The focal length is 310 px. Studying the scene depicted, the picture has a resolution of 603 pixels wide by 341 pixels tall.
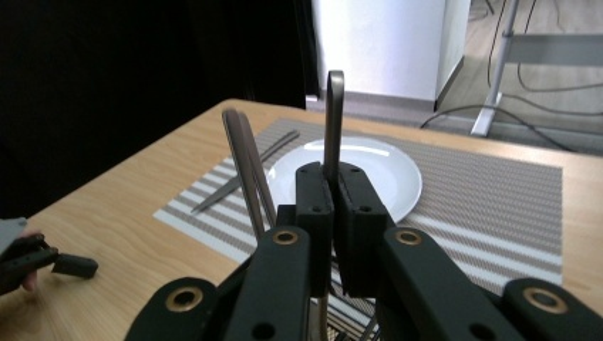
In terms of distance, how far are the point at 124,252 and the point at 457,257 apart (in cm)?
37.5

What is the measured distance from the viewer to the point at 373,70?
178.5 cm

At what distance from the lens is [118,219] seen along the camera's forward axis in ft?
1.394

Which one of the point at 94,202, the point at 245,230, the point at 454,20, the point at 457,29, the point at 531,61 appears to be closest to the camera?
the point at 245,230

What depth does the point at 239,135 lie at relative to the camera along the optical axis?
173 mm

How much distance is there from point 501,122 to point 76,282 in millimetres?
1777

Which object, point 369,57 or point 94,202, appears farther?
point 369,57

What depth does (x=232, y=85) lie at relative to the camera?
63.58 inches

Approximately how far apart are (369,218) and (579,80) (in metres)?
2.365

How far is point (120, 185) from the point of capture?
494 millimetres

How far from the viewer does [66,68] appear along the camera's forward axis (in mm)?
1012

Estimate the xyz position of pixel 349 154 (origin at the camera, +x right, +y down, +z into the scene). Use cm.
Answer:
(7.1, -2.3, 45.5)

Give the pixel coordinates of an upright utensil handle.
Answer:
[332, 121]

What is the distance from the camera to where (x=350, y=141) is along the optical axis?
1.526ft

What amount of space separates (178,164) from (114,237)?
0.530 feet

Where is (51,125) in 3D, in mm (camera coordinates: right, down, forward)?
(-824, -147, 1015)

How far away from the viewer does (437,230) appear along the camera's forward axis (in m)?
0.330

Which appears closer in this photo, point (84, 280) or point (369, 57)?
point (84, 280)
